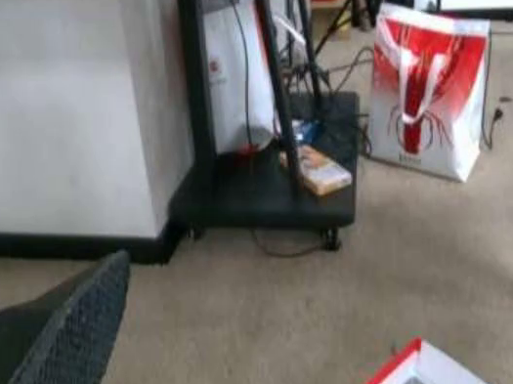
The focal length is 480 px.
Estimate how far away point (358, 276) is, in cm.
96.5
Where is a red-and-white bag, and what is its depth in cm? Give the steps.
Location: (428, 80)
Endpoints: (372, 88), (484, 97)
Span in pixels = sqrt((484 - 372)^2 + (97 - 88)^2) = 112 px
Physical span: about 28.2 cm
Distance from the camera = focal length * physical span / span in pixels = 480 * 28.2 / 112 = 120.9 cm
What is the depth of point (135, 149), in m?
0.942
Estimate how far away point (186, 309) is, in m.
0.919
